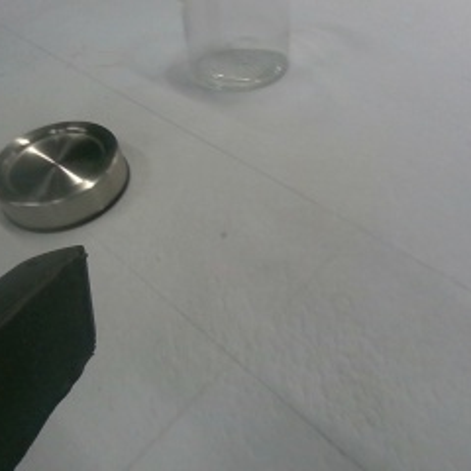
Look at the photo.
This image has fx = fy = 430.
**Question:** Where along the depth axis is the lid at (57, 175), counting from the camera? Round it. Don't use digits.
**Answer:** Twenty-three centimetres

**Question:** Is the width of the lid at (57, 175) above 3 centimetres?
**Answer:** Yes

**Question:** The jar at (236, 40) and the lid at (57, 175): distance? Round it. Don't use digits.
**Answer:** Fifteen centimetres

